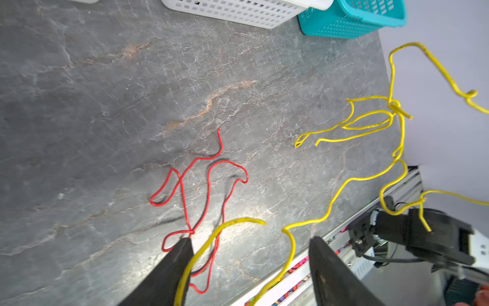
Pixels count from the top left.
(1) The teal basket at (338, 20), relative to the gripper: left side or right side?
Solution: right
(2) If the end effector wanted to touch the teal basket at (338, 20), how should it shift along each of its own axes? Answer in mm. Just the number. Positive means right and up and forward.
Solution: +172, +145, +318
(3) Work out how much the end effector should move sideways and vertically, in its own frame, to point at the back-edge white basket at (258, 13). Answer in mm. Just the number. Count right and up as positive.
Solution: +21, +144
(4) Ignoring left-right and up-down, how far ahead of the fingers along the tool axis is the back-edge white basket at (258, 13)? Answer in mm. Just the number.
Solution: 257
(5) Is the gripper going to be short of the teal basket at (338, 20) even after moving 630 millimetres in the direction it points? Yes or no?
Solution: no
